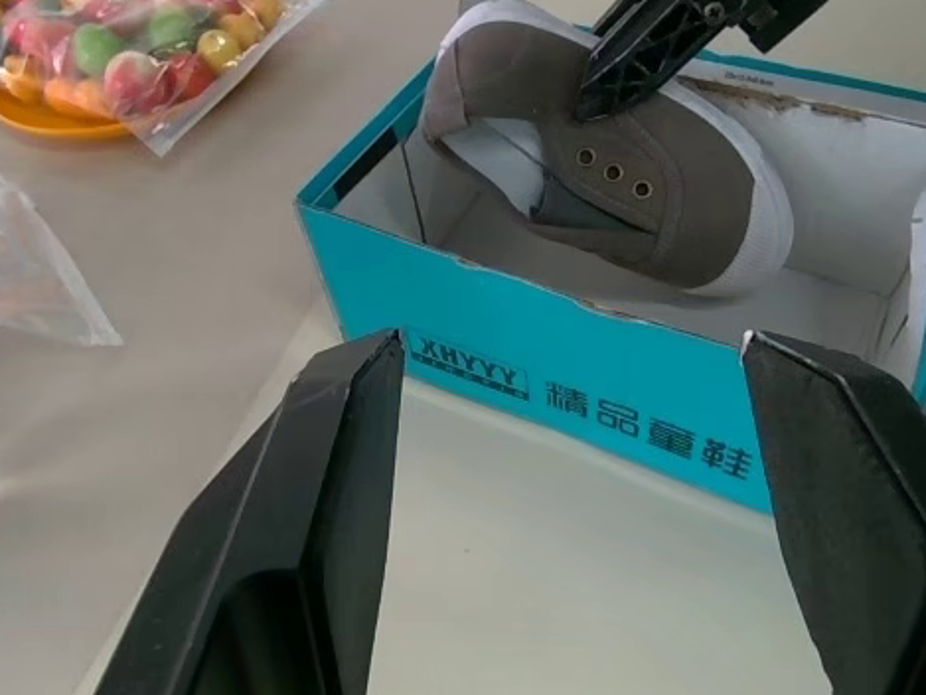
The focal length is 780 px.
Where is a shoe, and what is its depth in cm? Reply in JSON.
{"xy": [662, 188], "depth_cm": 25.3}
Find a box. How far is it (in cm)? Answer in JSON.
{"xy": [518, 322], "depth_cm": 23.6}
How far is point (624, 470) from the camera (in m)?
0.268
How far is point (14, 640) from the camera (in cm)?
25.7
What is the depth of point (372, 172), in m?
0.273
